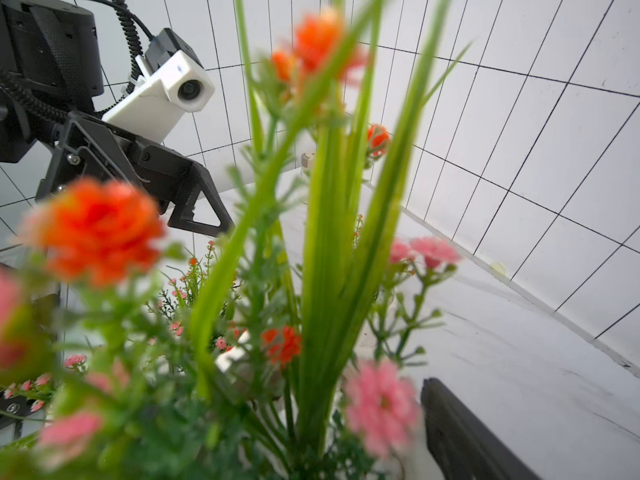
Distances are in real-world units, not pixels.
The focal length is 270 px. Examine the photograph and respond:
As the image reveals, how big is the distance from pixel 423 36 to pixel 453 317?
1.634 ft

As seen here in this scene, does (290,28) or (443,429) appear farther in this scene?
(290,28)

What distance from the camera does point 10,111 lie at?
0.208 m

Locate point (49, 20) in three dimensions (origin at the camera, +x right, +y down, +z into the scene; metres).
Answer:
(-0.204, -0.155, 0.188)

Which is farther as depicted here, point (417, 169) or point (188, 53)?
point (417, 169)

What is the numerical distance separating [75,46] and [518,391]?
23.99 inches

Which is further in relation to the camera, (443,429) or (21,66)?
(21,66)

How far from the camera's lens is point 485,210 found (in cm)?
54.6

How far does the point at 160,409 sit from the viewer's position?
0.219 feet

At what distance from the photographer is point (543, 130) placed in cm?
43.5

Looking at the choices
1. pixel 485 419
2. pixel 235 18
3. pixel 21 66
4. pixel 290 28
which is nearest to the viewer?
pixel 21 66

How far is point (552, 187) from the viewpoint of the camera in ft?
1.469

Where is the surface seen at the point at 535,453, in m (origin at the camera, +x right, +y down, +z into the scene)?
(0.256, 0.237, 0.339)

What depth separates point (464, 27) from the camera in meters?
0.476

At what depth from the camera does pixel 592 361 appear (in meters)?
0.428

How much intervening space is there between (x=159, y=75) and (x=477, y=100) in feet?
1.684

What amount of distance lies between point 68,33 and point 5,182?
0.520 meters

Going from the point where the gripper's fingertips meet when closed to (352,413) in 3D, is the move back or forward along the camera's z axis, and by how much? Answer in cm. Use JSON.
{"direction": "back", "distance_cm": 4.8}

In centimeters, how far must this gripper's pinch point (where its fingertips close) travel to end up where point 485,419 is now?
38.1

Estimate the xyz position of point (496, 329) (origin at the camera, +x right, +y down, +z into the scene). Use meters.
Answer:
(0.286, 0.136, 0.459)

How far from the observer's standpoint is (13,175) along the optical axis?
49.3 cm

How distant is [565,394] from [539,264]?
0.641ft

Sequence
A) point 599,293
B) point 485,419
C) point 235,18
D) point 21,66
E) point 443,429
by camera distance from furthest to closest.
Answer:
1. point 235,18
2. point 599,293
3. point 485,419
4. point 21,66
5. point 443,429

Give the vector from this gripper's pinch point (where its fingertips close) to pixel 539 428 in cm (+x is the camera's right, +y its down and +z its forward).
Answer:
(28.1, 17.1, 26.3)

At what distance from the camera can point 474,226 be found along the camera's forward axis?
57.5cm

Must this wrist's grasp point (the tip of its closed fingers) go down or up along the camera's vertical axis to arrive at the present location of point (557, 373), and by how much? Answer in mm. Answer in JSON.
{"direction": "down", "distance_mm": 129}

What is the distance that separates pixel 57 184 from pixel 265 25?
630mm
